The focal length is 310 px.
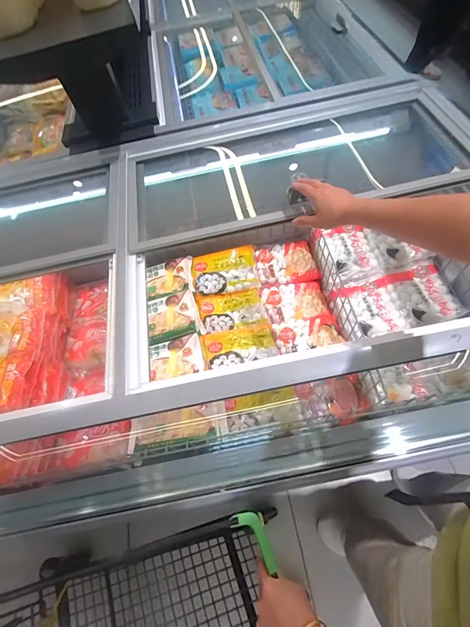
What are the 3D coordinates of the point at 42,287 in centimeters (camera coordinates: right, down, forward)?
(-63.6, -8.5, 101.7)

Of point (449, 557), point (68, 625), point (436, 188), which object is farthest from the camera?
point (68, 625)

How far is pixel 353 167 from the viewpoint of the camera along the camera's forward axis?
946mm

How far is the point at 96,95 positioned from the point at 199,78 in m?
1.246

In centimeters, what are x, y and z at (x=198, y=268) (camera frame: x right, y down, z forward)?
(-12.6, -15.6, 105.9)

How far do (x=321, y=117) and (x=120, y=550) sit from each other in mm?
1478

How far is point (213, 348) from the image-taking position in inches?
36.06

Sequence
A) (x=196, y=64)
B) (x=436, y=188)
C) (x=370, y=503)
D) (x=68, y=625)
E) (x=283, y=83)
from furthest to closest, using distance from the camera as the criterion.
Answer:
(x=196, y=64)
(x=283, y=83)
(x=370, y=503)
(x=68, y=625)
(x=436, y=188)

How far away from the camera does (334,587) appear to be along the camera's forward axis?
110.4cm

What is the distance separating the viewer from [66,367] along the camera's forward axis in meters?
0.984

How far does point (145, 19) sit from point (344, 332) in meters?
1.413

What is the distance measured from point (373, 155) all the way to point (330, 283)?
390mm

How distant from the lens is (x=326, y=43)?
49.55 inches

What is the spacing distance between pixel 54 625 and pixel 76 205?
1046mm

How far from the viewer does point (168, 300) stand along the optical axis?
0.993m

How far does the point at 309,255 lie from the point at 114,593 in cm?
107.9

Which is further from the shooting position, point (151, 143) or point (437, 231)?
point (151, 143)

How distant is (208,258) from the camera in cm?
107.3

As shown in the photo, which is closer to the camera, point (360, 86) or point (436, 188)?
point (436, 188)

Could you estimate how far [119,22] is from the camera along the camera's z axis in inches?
23.96

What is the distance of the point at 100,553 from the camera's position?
3.512 ft

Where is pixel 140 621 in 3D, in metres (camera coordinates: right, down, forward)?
(-0.213, 0.694, 0.694)

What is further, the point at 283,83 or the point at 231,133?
the point at 283,83
